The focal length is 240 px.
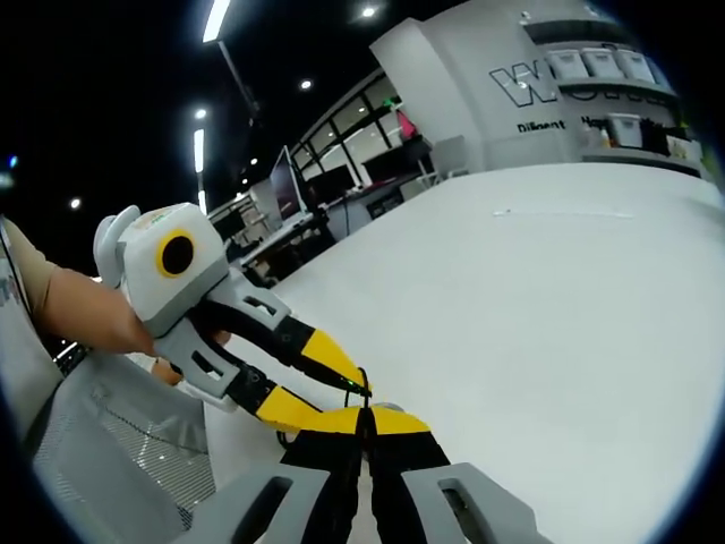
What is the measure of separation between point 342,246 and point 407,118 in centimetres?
214.0

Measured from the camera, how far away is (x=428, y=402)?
0.500 ft

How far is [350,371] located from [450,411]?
7.5 cm

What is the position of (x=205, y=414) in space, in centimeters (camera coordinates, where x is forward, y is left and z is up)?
(23.4, 21.5, -17.1)

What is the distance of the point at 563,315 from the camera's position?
0.494 ft

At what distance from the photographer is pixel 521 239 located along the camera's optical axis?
0.28m

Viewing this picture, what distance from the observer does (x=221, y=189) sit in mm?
3502

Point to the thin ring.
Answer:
(365, 377)

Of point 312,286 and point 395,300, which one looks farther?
point 312,286

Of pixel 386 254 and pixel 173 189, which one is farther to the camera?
pixel 173 189

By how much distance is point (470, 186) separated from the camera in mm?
688

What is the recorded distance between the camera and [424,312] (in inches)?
9.73

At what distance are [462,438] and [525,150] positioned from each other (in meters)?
1.18

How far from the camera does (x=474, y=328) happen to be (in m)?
0.20

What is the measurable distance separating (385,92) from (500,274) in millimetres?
3213

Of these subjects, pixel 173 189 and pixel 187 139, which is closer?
pixel 187 139

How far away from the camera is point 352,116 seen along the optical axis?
282.9 centimetres

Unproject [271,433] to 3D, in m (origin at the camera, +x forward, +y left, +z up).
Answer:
(0.178, 0.087, -0.135)
